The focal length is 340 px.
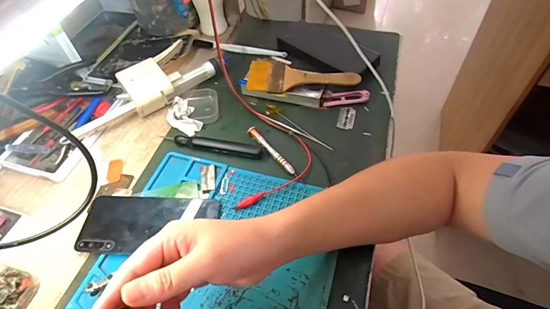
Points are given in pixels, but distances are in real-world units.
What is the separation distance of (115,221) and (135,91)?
7.55 inches

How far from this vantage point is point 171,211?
40.1cm

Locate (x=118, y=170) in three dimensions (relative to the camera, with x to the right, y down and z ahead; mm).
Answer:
(-212, 22, 457)

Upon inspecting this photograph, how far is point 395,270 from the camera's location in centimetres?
59.0

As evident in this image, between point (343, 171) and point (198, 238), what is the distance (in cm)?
23.0

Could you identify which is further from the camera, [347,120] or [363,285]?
[347,120]

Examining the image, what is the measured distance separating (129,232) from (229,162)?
0.482 feet

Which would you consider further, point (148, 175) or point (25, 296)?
point (148, 175)

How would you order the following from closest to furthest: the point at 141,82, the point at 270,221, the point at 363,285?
the point at 270,221
the point at 363,285
the point at 141,82

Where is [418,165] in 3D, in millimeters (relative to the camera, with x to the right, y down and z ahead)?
(148, 12, 348)

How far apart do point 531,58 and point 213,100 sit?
77.6cm

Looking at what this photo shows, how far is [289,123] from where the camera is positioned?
0.484 metres

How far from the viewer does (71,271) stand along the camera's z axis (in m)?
0.371

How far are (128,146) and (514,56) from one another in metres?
0.883

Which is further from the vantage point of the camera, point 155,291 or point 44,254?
point 44,254

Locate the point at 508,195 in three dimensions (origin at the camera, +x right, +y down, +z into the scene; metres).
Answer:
(0.210, 0.037, 0.305)

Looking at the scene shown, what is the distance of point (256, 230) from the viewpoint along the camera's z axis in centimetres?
27.6

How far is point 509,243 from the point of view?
0.312m

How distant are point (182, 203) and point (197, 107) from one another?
6.78 inches

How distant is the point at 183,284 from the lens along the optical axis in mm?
236

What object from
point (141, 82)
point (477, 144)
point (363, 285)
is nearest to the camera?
point (363, 285)

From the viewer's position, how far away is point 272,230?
28.2 cm

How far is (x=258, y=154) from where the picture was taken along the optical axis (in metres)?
0.445
